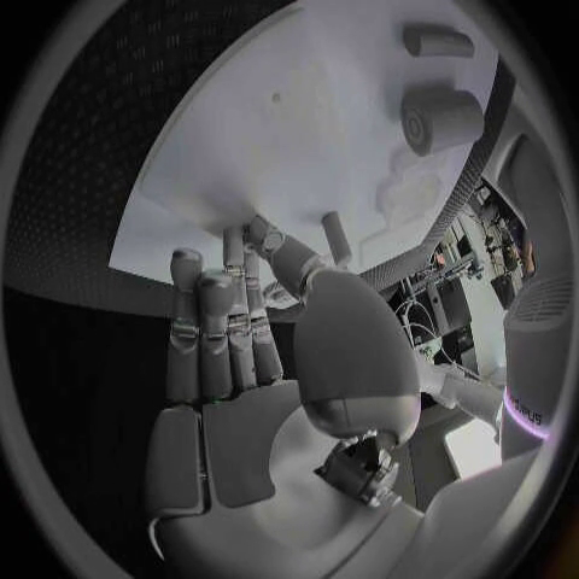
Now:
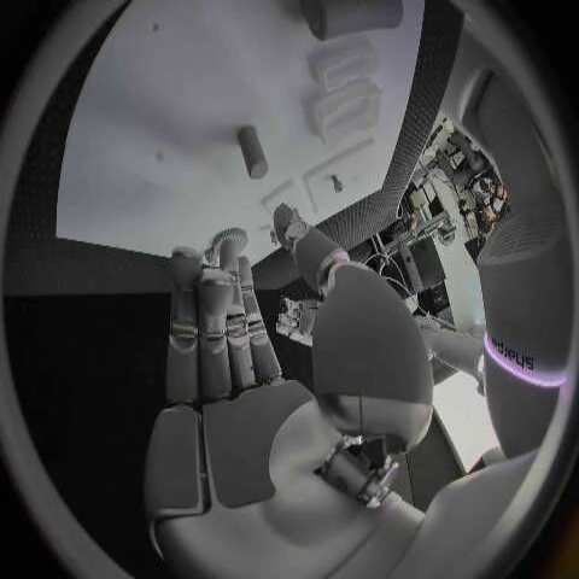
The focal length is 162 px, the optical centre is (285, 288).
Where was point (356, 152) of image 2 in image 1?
[407, 223]
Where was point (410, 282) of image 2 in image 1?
[437, 325]
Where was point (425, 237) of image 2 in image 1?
[452, 277]
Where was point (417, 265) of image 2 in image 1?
[445, 308]
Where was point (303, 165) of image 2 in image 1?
[362, 234]
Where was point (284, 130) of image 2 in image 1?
[356, 210]
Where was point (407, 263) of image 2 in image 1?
[434, 304]
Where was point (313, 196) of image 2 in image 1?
[363, 255]
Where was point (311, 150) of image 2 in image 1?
[373, 223]
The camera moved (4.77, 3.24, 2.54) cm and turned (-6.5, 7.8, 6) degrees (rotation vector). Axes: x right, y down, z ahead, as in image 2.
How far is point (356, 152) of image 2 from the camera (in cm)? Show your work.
Same point in image 1: (407, 223)
Lens distortion: too large to triangulate
Depth: about 18.0 cm
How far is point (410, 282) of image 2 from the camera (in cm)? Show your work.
Same point in image 1: (437, 325)
Lens distortion: too large to triangulate
Depth: about 105.4 cm
